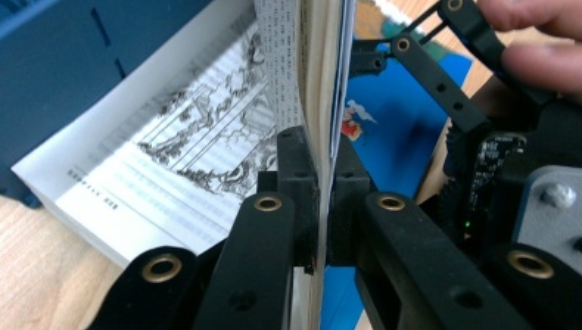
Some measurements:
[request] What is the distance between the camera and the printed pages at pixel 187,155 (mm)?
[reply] 206 mm
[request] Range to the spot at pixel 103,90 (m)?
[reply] 0.173 m
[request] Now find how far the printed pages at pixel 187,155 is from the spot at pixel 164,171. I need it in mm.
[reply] 18 mm
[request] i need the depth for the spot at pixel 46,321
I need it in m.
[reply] 0.165 m
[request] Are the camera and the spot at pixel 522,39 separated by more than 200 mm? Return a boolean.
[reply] True
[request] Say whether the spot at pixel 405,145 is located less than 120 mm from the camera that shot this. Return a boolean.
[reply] False
